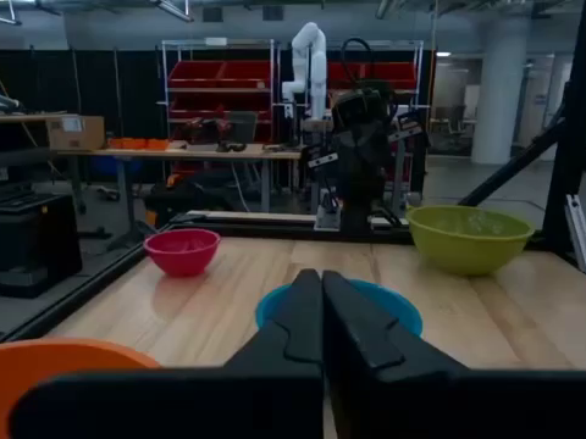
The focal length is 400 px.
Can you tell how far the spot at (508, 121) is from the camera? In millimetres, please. 4622
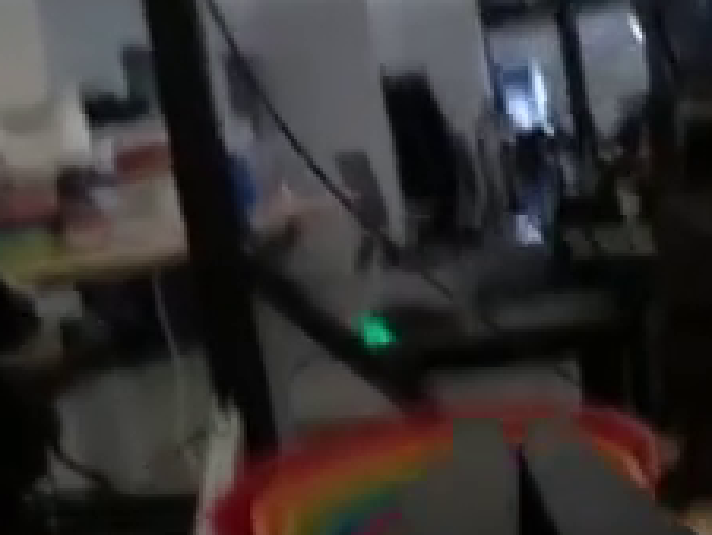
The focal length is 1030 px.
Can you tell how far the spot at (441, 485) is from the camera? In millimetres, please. 86
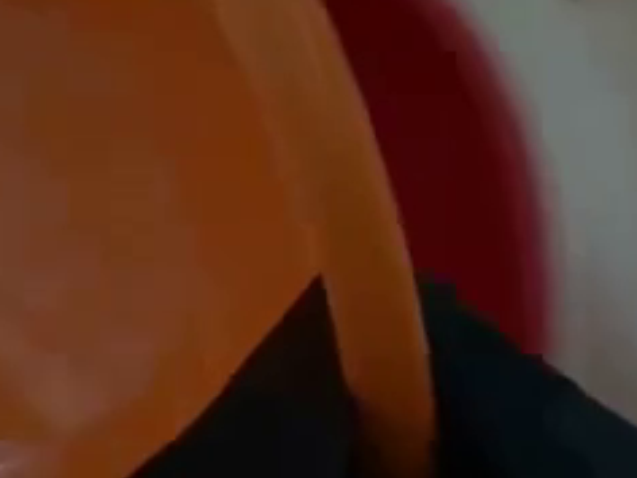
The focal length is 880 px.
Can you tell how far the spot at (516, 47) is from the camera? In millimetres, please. 313
